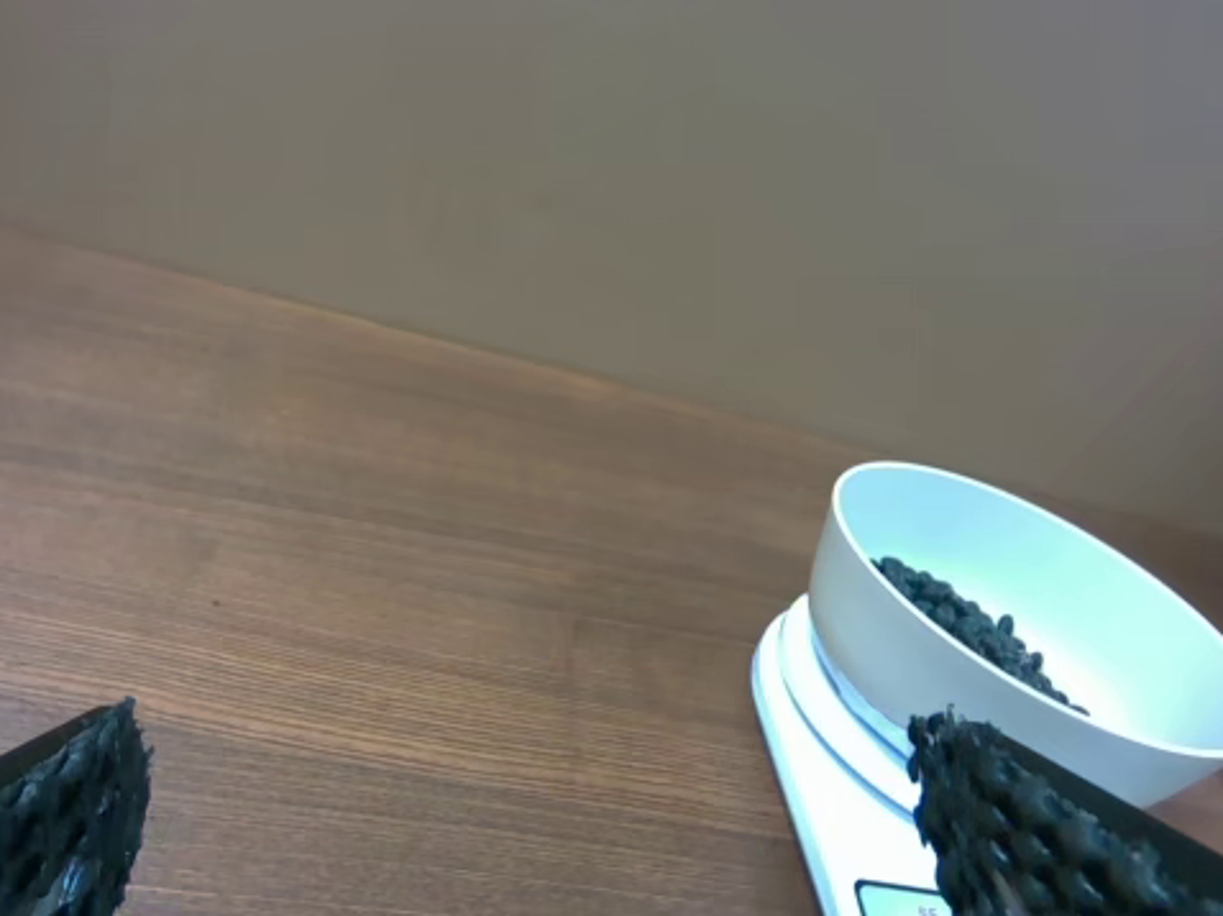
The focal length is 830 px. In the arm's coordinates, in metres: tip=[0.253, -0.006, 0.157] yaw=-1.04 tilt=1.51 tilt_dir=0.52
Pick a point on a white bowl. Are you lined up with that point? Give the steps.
White bowl: pixel (1144, 663)
Going straight down, the gripper lands: below the picture
Gap right in the picture: about 0.291 m
Gap up in the picture: about 0.199 m
Picture right, in the arm's axes = (cos(yaw), sin(yaw)) = (cos(-1.04), sin(-1.04)) = (0.506, -0.862)
Picture up, in the arm's axes = (-sin(yaw), cos(yaw)) = (0.862, 0.506)
Move = gap right * picture right + gap up * picture up = 0.291 * (0.506, -0.862) + 0.199 * (0.862, 0.506) = (0.319, -0.150) m
Goal = tip + move = (0.253, -0.006) + (0.319, -0.150) = (0.572, -0.156) m
Length of the move = sqrt(0.319^2 + (-0.150)^2) = 0.353 m
Lined up (within 0.02 m)? 0.353 >= 0.02, so no
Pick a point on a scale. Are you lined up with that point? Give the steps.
Scale: pixel (837, 743)
Going straight down, the gripper lands: below the picture
Gap right in the picture: about 0.153 m
Gap up in the picture: about 0.157 m
Picture right, in the arm's axes = (cos(yaw), sin(yaw)) = (cos(-1.04), sin(-1.04)) = (0.506, -0.862)
Picture up, in the arm's axes = (-sin(yaw), cos(yaw)) = (0.862, 0.506)
Move = gap right * picture right + gap up * picture up = 0.153 * (0.506, -0.862) + 0.157 * (0.862, 0.506) = (0.213, -0.052) m
Goal = tip + move = (0.253, -0.006) + (0.213, -0.052) = (0.466, -0.058) m
Length of the move = sqrt(0.213^2 + (-0.052)^2) = 0.219 m
Lined up (within 0.02 m)? 0.219 >= 0.02, so no
